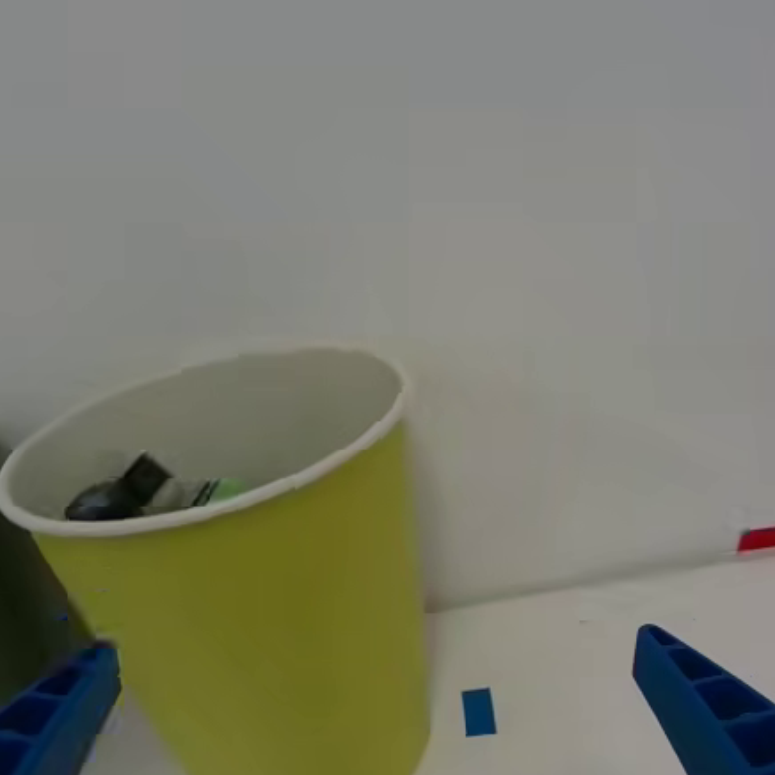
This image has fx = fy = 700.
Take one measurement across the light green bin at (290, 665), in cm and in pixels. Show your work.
Real size ~ 28.3 cm
Edge pixels: (158, 379), (421, 762)
Apparent size = sqrt((421 - 158)**2 + (762 - 379)**2) = 465 px
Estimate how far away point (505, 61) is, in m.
0.373
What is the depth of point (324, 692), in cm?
33.5
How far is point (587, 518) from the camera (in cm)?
51.4
